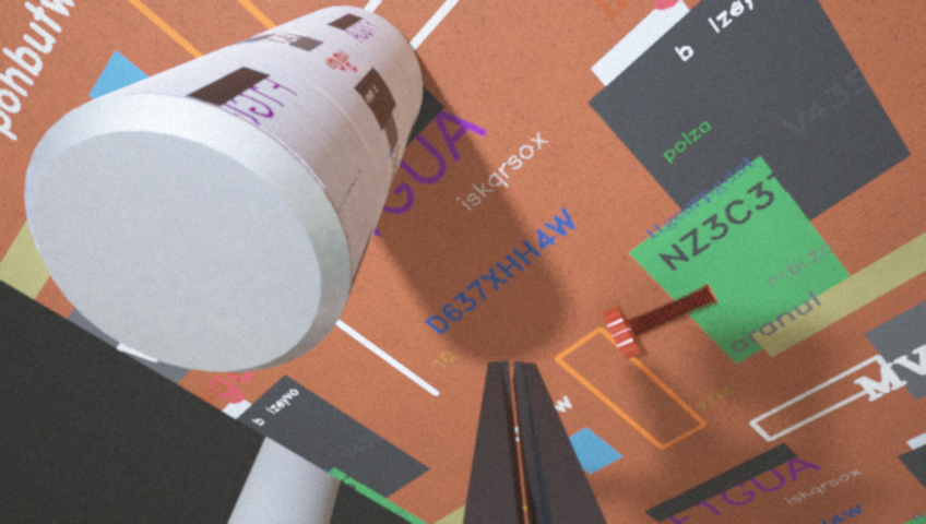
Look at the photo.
left or right of the jaws: the bolt at column 651, row 320
Tell me briefly.
From what I can see, right.
From the wrist cam's point of view, where is point column 700, row 73 relative to the gripper's aim, horizontally and vertically? I need it in inches. Round it. Tell me briefly.
I'd say 3 in right and 1 in up.
Along the gripper's pointing direction, how far is the fingertip plane from point column 700, row 73? I need it in inches. Round it. Tell me briefly.
I'd say 5 in.
